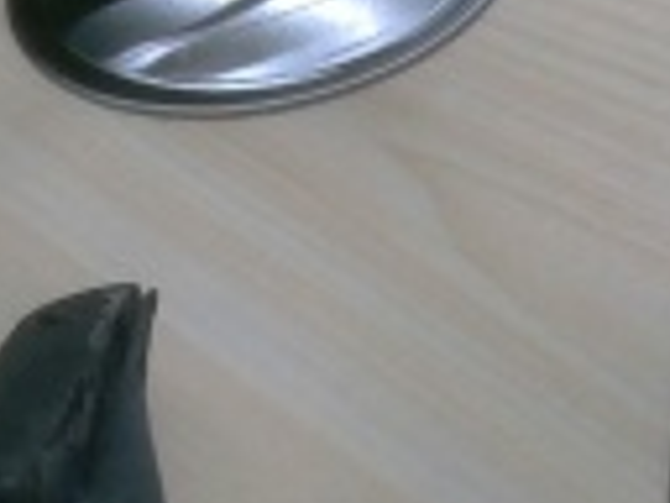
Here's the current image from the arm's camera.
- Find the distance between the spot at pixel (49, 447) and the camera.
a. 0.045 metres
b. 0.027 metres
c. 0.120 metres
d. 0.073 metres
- d
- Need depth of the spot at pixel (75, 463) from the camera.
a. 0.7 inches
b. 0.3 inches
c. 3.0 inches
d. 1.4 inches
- c
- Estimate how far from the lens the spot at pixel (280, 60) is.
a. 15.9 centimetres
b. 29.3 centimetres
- b
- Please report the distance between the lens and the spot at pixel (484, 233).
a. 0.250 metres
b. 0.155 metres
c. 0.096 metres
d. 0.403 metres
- a
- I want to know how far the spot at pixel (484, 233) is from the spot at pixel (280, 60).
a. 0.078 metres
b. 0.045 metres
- a
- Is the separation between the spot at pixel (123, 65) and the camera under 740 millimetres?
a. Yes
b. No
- a
